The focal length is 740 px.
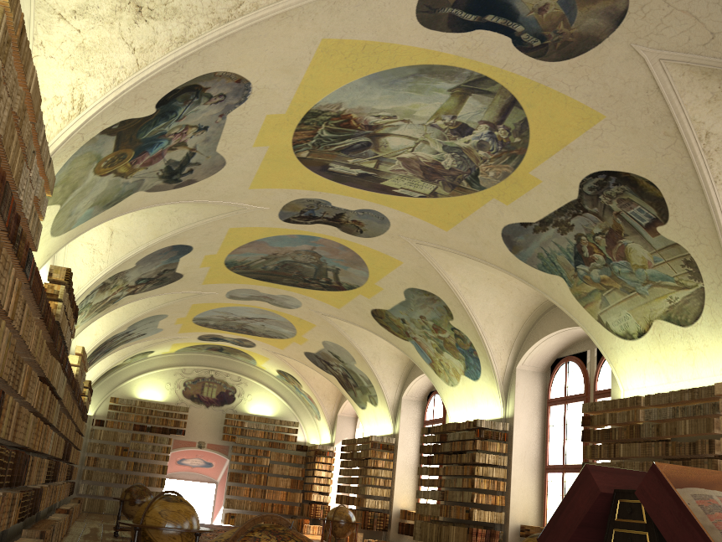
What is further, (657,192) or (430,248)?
(430,248)

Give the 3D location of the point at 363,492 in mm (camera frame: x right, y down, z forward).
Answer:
(74, 7645, 25373)

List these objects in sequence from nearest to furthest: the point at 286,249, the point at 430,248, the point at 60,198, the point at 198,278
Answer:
the point at 60,198 < the point at 430,248 < the point at 286,249 < the point at 198,278

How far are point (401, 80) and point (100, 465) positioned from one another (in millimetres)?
25436

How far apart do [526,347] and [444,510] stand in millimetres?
4748

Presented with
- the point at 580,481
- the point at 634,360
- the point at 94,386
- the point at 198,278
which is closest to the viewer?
the point at 580,481

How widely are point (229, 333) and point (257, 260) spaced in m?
10.5

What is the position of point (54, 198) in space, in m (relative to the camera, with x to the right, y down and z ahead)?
(-4.19, -0.99, 10.11)

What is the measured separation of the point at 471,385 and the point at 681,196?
9978mm

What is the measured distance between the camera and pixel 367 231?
1682 centimetres

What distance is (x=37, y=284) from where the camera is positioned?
28.9 ft

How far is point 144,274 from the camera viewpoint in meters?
18.3

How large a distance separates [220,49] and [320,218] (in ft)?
24.6

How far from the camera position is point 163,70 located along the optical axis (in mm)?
8995

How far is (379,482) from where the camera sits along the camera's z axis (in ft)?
82.1

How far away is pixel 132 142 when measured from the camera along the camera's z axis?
10.5 metres

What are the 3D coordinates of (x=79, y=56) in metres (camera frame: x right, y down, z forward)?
(-3.24, -2.47, 8.59)

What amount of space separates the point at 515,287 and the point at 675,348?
4.82 m

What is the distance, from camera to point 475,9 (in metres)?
9.25

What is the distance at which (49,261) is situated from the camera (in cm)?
1481

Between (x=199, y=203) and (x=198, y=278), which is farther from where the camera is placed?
(x=198, y=278)

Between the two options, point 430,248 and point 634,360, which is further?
point 430,248

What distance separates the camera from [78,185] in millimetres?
10464
